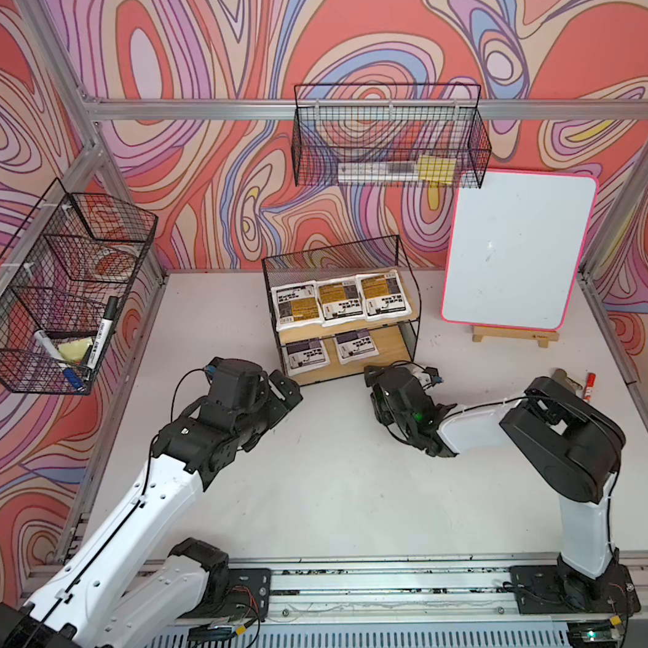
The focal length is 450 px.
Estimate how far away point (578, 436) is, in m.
0.532
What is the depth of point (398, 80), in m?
0.898
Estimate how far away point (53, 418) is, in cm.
84.5
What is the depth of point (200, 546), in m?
0.679
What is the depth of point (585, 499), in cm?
50.9
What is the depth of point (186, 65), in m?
0.867
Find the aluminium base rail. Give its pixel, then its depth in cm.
(272, 610), 73.8 cm
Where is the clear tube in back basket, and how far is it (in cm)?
(356, 171), 83.1 cm
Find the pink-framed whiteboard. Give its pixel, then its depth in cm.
(518, 240), 95.4 cm
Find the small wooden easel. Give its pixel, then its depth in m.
(542, 337), 1.030 m
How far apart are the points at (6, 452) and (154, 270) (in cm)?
59.7
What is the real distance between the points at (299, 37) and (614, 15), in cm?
57.0
